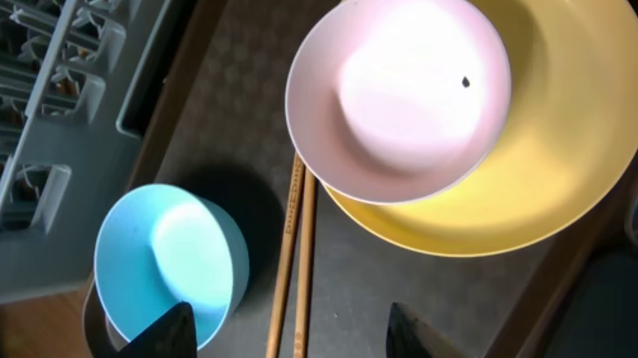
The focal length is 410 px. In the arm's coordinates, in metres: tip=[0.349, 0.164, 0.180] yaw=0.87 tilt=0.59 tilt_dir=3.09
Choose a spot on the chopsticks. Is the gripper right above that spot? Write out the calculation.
Chopsticks: pixel (304, 243)
Where the gripper would land: (396, 250)
Offset right in the image ≈ -0.062 m
Offset up in the image ≈ 0.002 m
Image right, in the arm's axes = (cos(yaw), sin(yaw)) = (cos(0.87), sin(0.87)) = (0.645, 0.764)
Image up, in the arm's axes = (-sin(yaw), cos(yaw)) = (-0.764, 0.645)
Move = offset right × image right + offset up × image up = -0.062 × (0.645, 0.764) + 0.002 × (-0.764, 0.645) = (-0.042, -0.046) m
New position = tip + move = (0.349, 0.164) + (-0.042, -0.046) = (0.307, 0.118) m
Distance to move = √((-0.042)² + (-0.046)²) = 0.062 m
Lined up (within 0.02 m)? 0.062 ≥ 0.02, so no
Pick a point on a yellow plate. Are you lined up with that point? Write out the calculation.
Yellow plate: pixel (569, 152)
Where the gripper would land: (396, 250)
Offset right in the image ≈ 0.095 m
Offset up in the image ≈ 0.059 m
Image right, in the arm's axes = (cos(yaw), sin(yaw)) = (cos(0.87), sin(0.87)) = (0.645, 0.764)
Image up, in the arm's axes = (-sin(yaw), cos(yaw)) = (-0.764, 0.645)
Move = offset right × image right + offset up × image up = 0.095 × (0.645, 0.764) + 0.059 × (-0.764, 0.645) = (0.016, 0.111) m
New position = tip + move = (0.349, 0.164) + (0.016, 0.111) = (0.365, 0.275) m
Distance to move = √(0.016² + 0.111²) = 0.112 m
Lined up (within 0.02 m)? 0.112 ≥ 0.02, so no
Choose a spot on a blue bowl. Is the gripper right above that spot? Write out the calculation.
Blue bowl: pixel (170, 266)
Where the gripper would land: (396, 250)
Offset right in the image ≈ -0.180 m
Offset up in the image ≈ -0.022 m
Image right, in the arm's axes = (cos(yaw), sin(yaw)) = (cos(0.87), sin(0.87)) = (0.645, 0.764)
Image up, in the arm's axes = (-sin(yaw), cos(yaw)) = (-0.764, 0.645)
Move = offset right × image right + offset up × image up = -0.180 × (0.645, 0.764) + (-0.022) × (-0.764, 0.645) = (-0.099, -0.152) m
New position = tip + move = (0.349, 0.164) + (-0.099, -0.152) = (0.250, 0.012) m
Distance to move = √((-0.099)² + (-0.152)²) = 0.181 m
Lined up (within 0.02 m)? 0.181 ≥ 0.02, so no
